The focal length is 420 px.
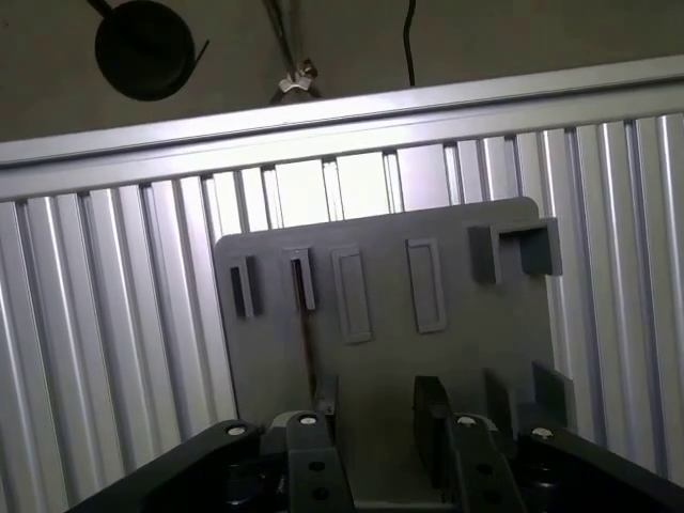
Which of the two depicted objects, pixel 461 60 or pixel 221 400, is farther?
pixel 461 60

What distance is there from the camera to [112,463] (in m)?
0.28

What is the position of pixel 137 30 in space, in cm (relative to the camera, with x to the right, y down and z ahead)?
(-49.2, -55.3, 100.1)

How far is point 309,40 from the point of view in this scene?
1003mm

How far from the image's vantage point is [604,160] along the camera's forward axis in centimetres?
27.4

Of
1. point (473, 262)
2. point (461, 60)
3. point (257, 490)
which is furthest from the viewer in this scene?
point (461, 60)

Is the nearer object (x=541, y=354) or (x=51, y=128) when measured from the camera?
(x=541, y=354)

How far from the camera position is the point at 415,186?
0.891 ft

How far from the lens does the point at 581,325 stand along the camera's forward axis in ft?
0.92

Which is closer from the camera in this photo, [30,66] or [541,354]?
[541,354]

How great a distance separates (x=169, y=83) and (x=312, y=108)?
2.997ft

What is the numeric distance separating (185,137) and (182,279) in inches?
3.56

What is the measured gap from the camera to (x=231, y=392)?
275mm

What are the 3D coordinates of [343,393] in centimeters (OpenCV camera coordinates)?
(0.1, 8.5, 27.1)

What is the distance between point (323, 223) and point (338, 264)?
2.7cm

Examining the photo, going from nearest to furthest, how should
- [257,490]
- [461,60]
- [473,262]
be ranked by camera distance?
[257,490], [473,262], [461,60]

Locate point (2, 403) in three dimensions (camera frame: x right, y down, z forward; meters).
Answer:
(-0.222, 0.093, 0.273)

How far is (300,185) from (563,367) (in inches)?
8.34

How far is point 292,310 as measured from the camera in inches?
10.48

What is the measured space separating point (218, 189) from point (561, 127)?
226mm

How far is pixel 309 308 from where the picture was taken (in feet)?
0.81

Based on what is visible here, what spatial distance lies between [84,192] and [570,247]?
318 mm

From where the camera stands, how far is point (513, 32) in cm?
98.6
